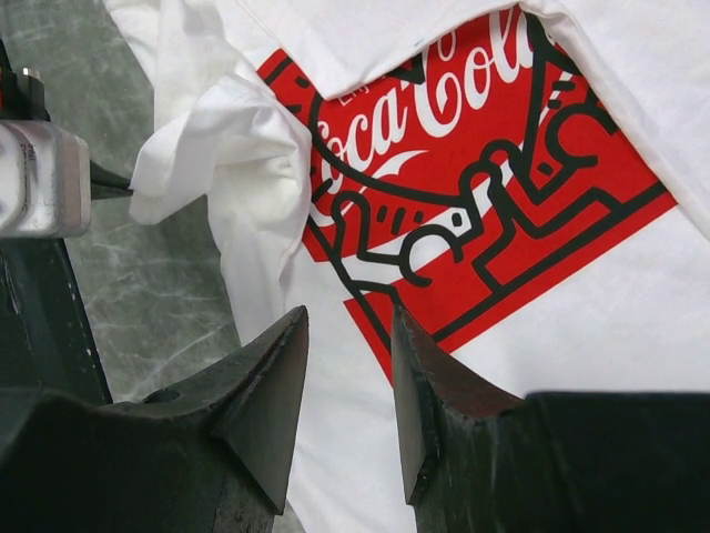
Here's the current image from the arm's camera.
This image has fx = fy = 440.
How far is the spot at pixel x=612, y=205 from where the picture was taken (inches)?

It's 10.2 in away.

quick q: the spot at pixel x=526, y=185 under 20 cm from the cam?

No.

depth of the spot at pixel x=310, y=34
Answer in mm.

Estimated at 320 mm.

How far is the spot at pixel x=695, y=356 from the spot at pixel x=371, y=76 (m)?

The distance is about 0.265 m.

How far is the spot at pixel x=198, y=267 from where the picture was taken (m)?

Its depth is about 0.351 m.

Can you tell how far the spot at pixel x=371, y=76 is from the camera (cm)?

Around 30.3 cm.

